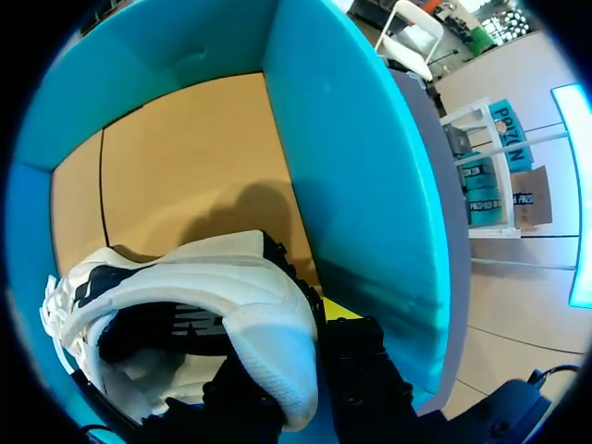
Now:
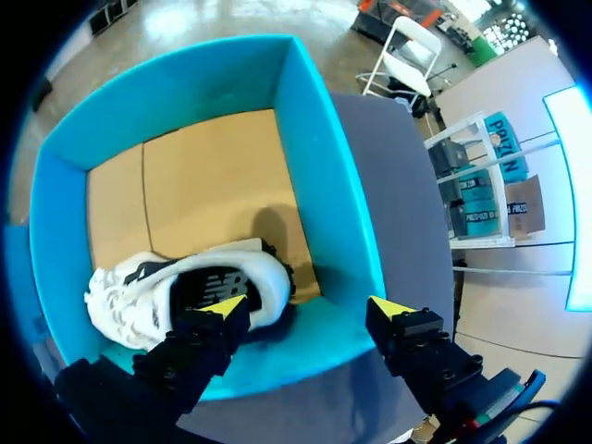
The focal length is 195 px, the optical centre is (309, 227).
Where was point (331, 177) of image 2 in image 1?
[363, 145]
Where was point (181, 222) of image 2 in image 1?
[143, 225]
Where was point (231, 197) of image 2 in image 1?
[204, 187]
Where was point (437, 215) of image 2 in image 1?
[459, 206]
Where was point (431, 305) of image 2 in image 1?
hidden
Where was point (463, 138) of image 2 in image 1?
[466, 124]
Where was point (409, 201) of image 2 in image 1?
hidden
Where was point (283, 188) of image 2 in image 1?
[276, 167]
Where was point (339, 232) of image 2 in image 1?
[372, 243]
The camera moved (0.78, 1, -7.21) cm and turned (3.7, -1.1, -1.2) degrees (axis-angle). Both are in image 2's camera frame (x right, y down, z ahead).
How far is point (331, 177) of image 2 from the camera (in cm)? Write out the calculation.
In image 1: (363, 145)
Lens distortion: too large to triangulate
Depth by eye ≈ 15.0 cm
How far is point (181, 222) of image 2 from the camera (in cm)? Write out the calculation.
In image 1: (143, 225)
Lens distortion: too large to triangulate
Depth by eye ≈ 21.0 cm
